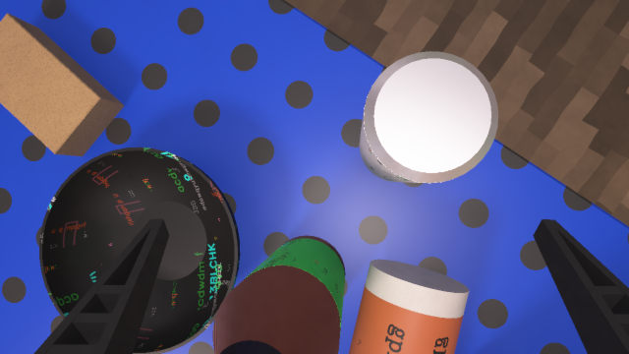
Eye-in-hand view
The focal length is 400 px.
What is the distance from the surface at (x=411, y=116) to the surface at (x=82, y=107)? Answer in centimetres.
23.8
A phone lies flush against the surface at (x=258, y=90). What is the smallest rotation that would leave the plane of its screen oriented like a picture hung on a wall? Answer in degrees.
90
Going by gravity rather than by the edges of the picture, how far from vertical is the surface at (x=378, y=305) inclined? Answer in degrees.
43
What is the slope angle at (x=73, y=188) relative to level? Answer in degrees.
78
